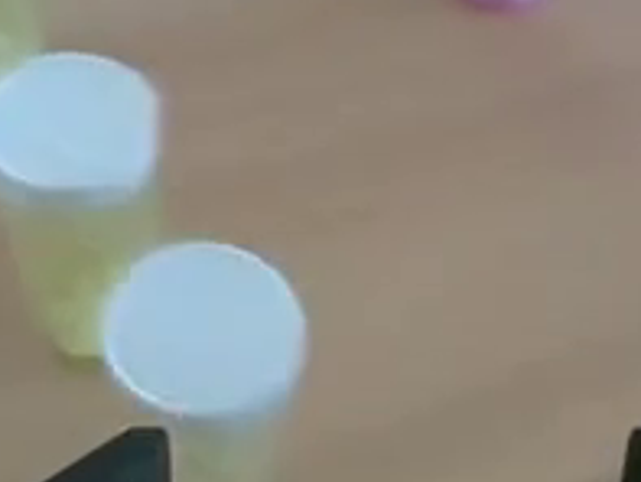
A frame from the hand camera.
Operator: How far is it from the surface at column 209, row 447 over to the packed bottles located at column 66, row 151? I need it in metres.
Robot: 0.048 m
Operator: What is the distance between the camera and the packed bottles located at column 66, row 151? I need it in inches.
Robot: 6.1 in
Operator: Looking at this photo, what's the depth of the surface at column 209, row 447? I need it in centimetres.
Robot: 14.7 cm
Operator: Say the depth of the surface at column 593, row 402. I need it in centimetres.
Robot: 20.7 cm
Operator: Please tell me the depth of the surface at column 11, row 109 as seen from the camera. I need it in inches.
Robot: 6.2 in
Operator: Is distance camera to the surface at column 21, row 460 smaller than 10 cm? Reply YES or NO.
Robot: NO
